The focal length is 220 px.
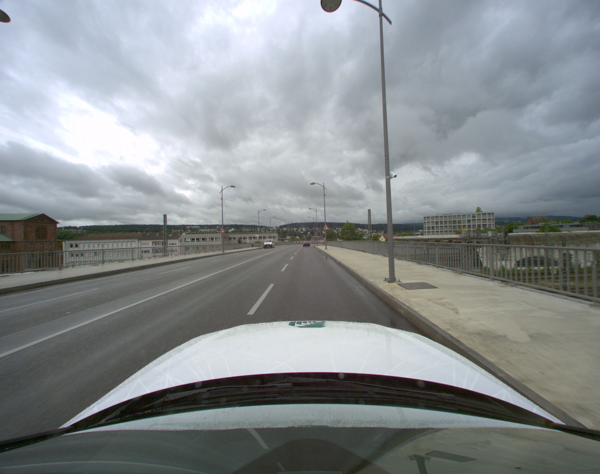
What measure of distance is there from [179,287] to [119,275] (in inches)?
236

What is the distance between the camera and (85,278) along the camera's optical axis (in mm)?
10162

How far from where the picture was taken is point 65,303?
5591 millimetres

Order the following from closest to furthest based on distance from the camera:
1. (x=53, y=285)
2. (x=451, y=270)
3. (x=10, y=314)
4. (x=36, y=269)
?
(x=10, y=314) < (x=451, y=270) < (x=53, y=285) < (x=36, y=269)

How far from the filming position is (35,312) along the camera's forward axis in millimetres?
4953

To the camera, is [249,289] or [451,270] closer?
[249,289]

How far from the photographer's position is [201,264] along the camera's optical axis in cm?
1452

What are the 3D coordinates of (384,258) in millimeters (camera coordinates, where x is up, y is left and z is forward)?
(-1296, -4548, 12756)

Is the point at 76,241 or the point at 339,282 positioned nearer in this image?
the point at 339,282

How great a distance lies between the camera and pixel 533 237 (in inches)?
2011

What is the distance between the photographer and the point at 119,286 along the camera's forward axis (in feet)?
25.4

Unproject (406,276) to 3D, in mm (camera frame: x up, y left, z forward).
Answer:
(-1302, -3311, 7275)

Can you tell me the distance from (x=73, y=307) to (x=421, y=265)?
11062mm

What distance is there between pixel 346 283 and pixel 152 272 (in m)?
9.91

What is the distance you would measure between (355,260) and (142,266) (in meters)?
13.0

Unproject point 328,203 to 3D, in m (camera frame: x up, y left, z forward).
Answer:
(4.12, -3.06, 28.81)

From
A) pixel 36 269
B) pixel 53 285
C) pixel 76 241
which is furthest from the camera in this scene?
pixel 76 241

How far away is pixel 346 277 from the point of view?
27.5ft

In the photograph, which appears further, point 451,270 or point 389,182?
point 451,270

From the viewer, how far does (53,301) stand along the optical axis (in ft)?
19.2

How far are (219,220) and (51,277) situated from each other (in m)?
20.0

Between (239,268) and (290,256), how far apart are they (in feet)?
25.1

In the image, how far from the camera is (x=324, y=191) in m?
29.2
